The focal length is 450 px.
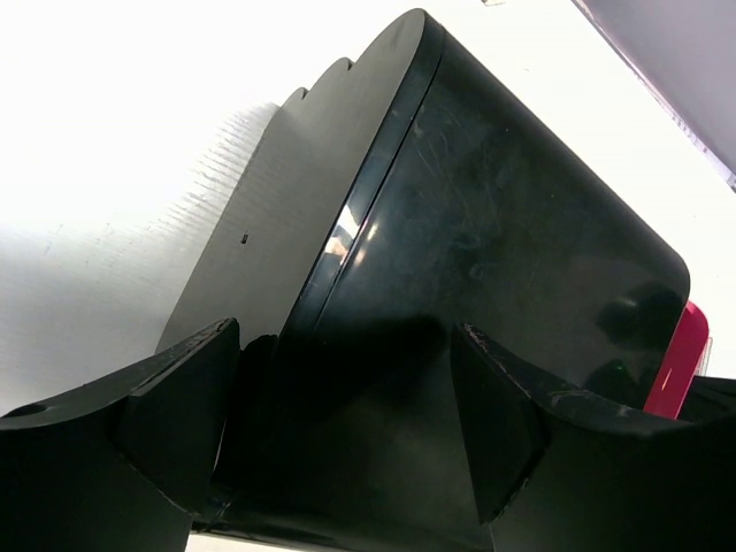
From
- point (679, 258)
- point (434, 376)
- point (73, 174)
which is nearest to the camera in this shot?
point (434, 376)

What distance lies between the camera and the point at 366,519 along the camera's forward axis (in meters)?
0.151

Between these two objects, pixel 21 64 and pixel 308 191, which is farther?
pixel 21 64

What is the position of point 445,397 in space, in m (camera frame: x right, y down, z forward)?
(0.031, 0.041, 0.160)

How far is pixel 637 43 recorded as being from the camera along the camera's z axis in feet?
1.503

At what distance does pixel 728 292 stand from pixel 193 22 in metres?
0.706

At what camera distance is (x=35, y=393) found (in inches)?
10.30

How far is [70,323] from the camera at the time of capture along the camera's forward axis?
26.5 cm

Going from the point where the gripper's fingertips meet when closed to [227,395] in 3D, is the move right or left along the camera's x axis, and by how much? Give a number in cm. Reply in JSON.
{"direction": "left", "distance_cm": 3.5}

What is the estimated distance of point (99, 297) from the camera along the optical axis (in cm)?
27.0

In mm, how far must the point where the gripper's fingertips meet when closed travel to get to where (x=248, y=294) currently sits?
42

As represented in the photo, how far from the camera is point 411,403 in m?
0.153

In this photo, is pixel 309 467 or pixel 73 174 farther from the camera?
pixel 73 174

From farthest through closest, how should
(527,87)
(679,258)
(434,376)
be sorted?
(527,87), (679,258), (434,376)

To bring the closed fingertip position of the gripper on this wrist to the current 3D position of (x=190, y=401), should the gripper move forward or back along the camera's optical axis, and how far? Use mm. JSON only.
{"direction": "back", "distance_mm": 41}

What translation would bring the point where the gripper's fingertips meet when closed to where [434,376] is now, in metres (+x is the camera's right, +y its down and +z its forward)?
(0.031, 0.017, 0.007)

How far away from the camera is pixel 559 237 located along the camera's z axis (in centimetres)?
17.6

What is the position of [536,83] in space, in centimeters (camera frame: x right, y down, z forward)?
(15.9, -17.7, 40.2)

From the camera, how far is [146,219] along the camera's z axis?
0.276m

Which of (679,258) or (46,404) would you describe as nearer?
(46,404)

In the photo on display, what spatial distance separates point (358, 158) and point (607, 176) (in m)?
0.418

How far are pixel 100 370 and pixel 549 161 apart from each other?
0.896 feet

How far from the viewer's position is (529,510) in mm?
79

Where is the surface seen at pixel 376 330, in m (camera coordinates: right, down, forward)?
(0.005, 0.016, 0.143)

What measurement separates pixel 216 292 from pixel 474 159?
0.128m

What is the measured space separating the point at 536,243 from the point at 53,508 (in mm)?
161

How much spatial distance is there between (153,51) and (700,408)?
15.51 inches
